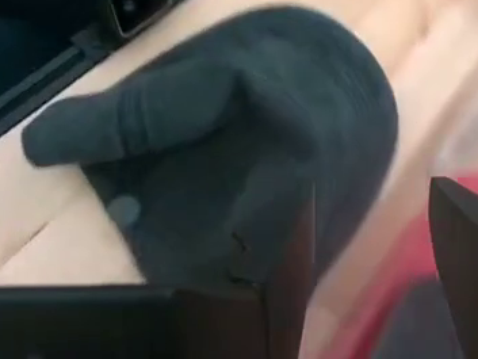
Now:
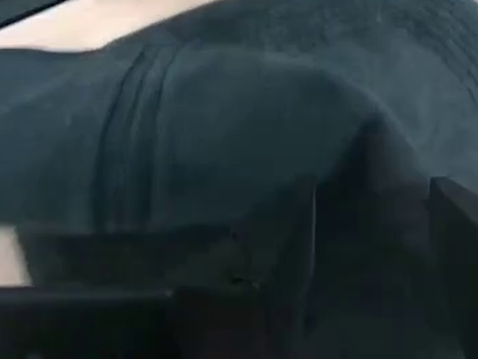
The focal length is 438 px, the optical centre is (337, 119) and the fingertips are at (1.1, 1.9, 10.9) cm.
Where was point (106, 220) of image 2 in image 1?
[130, 150]
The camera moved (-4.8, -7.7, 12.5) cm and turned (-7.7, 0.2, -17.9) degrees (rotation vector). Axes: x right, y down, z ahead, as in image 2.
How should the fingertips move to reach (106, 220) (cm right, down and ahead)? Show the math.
Match in image 1: (130, 150)
Lens distortion: small
Without the rotation = (130, 150) rotated by (7.7, -0.2, 17.9) degrees = (136, 26)
Disparity in y = 26 - 220 = -194 px
Pixels from centre = 26 - 119 = -93 px
Depth = (focal length * move down - pixels from centre * move ahead) / disparity = (438 * (-7.7) - (-93) * 12.5) / (-194) = (-3372.6 - (-1162.5)) / (-194) = -2210.1 / (-194) = 11.4 cm
Right of the camera = (x - centre x) * depth / focal length = (106 - 337) * 11.4 / 438 = -6.0 cm
Down from the camera = (y - centre y) * depth / focal length = (220 - 119) * 11.4 / 438 = 2.6 cm
Offset = (right, down, depth) - fingertips = (-6.0, 2.6, 11.4) - (1.1, 1.9, 10.9) = (-7.1, 0.7, 0.5) cm
Would the fingertips close on that exact spot? no
